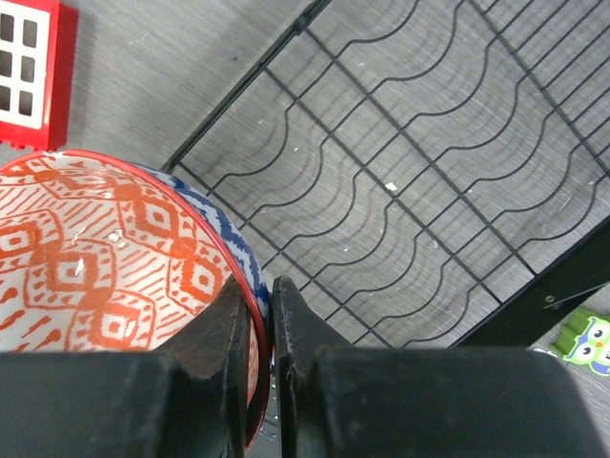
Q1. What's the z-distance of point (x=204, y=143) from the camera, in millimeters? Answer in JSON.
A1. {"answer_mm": 305}

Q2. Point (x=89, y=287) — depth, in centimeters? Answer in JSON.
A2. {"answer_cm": 16.4}

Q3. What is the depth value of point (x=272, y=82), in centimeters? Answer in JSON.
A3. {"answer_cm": 29.5}

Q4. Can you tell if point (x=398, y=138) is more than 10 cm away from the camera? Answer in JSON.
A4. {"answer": true}

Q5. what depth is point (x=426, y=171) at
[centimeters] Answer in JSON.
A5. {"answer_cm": 32.1}

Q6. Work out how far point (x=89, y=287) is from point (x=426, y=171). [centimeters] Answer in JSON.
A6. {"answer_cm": 24.9}

